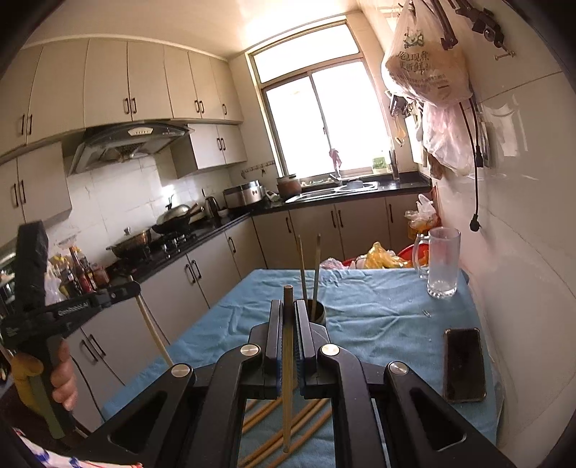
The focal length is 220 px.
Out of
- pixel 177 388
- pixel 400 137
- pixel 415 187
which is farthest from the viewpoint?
pixel 400 137

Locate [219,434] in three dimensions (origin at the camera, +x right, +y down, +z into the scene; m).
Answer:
(-0.017, 0.048, 0.040)

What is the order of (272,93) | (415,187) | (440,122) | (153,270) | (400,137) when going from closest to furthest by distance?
(440,122)
(153,270)
(415,187)
(400,137)
(272,93)

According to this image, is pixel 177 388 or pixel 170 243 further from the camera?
pixel 170 243

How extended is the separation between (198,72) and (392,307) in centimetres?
227.6

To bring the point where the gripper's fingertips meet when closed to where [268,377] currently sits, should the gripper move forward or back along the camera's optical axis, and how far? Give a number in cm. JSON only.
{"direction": "back", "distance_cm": 6.0}

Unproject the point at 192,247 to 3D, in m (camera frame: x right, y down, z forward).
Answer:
(-0.574, -0.012, 1.304)

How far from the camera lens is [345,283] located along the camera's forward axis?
0.601m

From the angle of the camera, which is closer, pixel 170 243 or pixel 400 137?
pixel 170 243

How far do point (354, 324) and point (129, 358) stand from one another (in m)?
1.100

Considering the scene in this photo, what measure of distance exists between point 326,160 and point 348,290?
1.775m

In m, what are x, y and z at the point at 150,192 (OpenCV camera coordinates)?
(-1.098, -0.467, 1.534)

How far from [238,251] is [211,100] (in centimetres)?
142.6

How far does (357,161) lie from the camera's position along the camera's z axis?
1.897 meters

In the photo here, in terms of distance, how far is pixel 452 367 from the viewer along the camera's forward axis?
245mm

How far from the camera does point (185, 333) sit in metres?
0.533

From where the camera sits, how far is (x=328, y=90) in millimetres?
1692

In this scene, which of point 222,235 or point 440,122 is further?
point 222,235

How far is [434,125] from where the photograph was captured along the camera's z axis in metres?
0.483

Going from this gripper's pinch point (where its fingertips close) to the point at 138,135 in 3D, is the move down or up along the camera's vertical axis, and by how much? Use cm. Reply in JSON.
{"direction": "up", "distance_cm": 72.9}

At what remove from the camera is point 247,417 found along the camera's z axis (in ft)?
0.921

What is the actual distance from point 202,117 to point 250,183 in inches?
29.28

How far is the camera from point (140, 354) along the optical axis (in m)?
0.890

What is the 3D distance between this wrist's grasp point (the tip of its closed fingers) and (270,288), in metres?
0.556

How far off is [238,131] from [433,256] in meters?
2.282

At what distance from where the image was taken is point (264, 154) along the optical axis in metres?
2.151

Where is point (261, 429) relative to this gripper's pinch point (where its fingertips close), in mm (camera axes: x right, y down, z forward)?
(-37, 242, 127)
